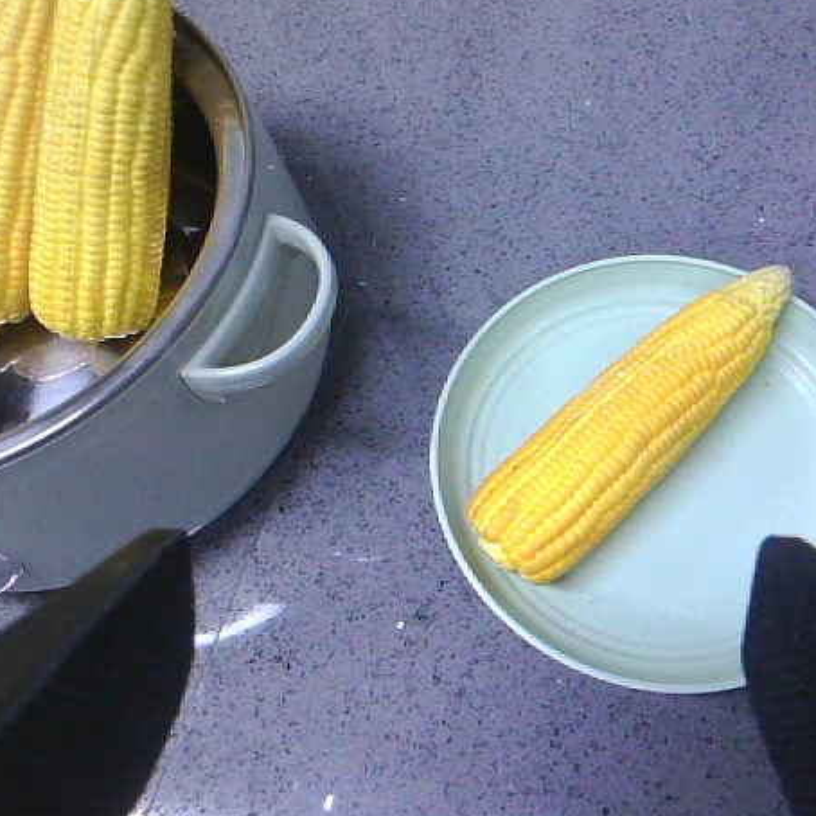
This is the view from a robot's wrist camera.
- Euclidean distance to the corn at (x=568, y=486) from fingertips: 0.236 m
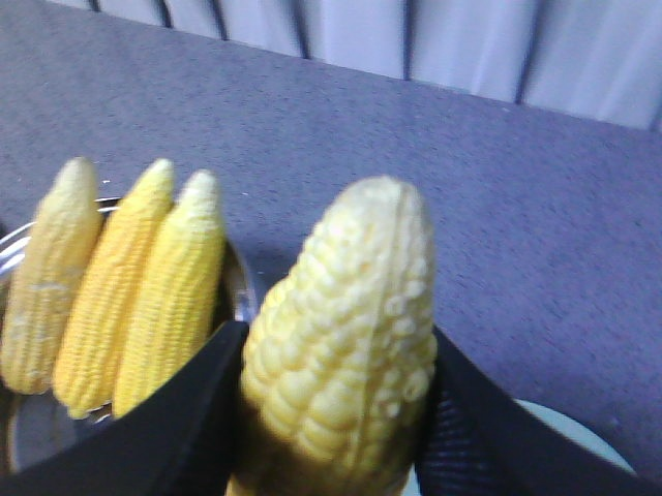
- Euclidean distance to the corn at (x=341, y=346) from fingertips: 0.036 m
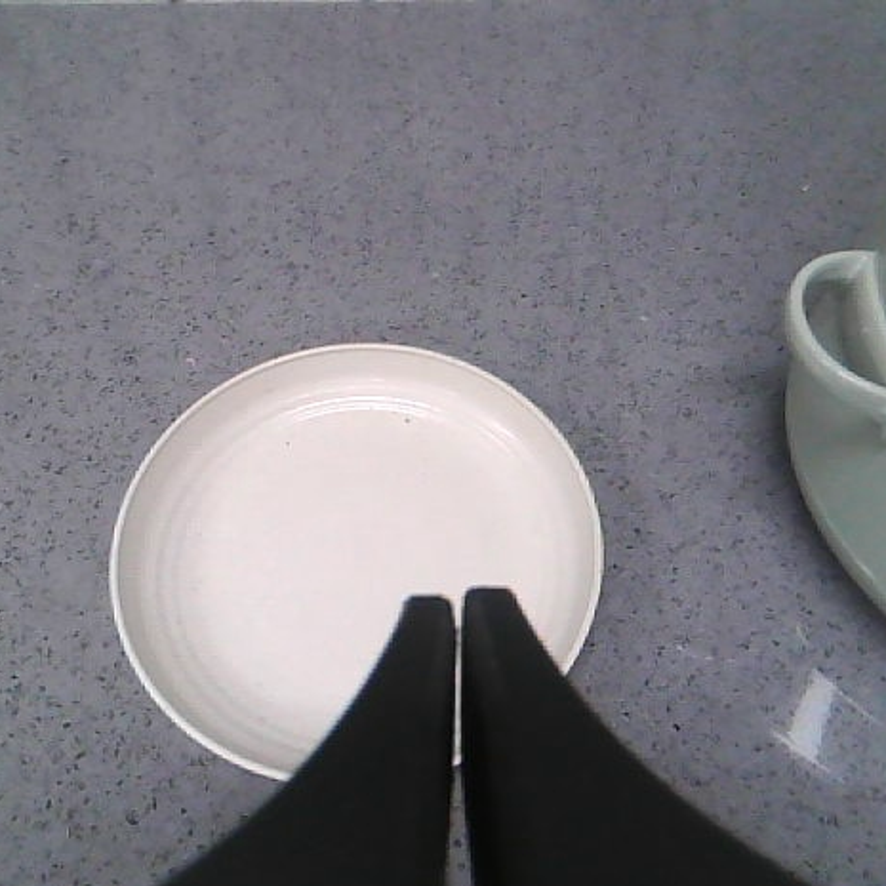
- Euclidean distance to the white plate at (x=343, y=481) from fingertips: 0.301 m
